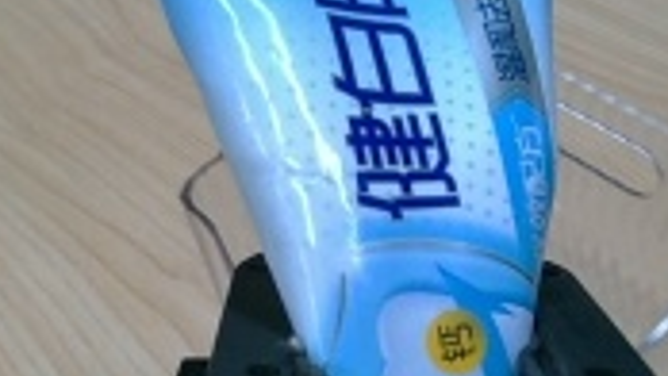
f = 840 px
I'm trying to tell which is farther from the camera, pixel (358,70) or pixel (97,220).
pixel (97,220)
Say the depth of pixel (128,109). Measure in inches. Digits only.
15.7
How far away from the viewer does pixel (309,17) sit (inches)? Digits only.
3.6
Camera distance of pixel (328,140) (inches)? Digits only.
3.5
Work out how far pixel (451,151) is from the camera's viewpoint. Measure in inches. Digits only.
3.5
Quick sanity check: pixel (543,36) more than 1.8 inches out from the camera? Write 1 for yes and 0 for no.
1
